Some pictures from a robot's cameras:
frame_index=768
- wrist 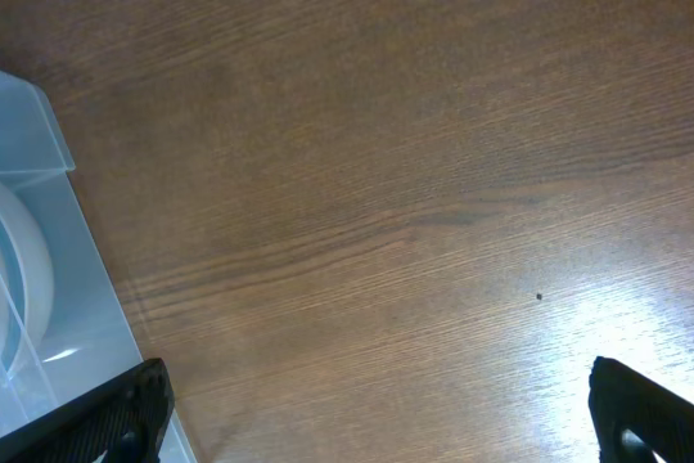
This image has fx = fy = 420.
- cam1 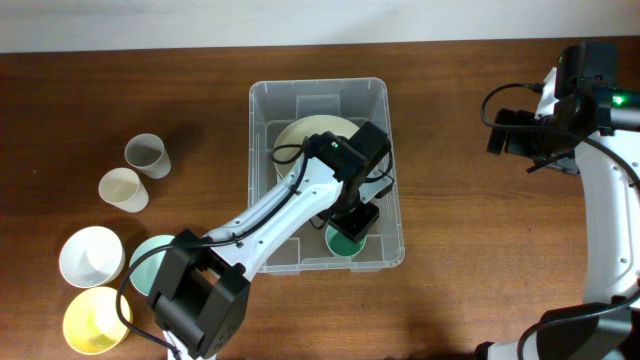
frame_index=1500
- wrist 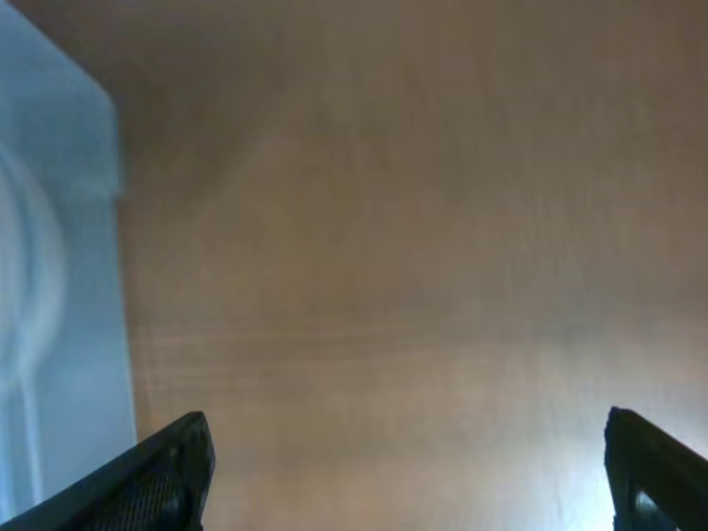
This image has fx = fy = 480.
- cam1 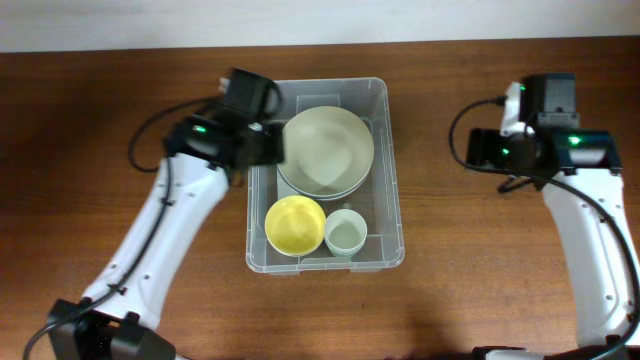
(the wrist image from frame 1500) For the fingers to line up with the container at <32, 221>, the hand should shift 19.0 centimeters to the left.
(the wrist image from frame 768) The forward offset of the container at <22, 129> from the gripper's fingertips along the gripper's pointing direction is 24.1 centimeters.
